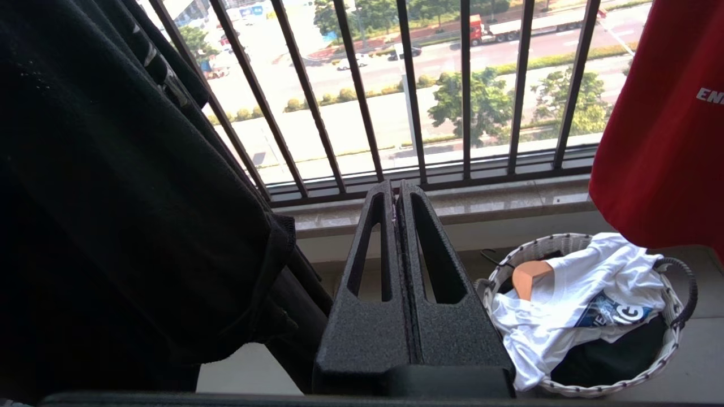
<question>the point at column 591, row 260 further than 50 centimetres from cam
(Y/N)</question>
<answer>Y</answer>
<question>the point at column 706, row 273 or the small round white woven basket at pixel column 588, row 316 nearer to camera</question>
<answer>The small round white woven basket at pixel column 588, row 316</answer>
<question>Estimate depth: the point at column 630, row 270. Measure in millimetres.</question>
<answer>~790 millimetres</answer>
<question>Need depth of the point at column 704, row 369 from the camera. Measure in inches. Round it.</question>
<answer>~38 inches</answer>
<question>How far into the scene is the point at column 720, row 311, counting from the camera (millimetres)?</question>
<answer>~1040 millimetres</answer>
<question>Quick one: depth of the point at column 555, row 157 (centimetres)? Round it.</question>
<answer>~109 centimetres</answer>
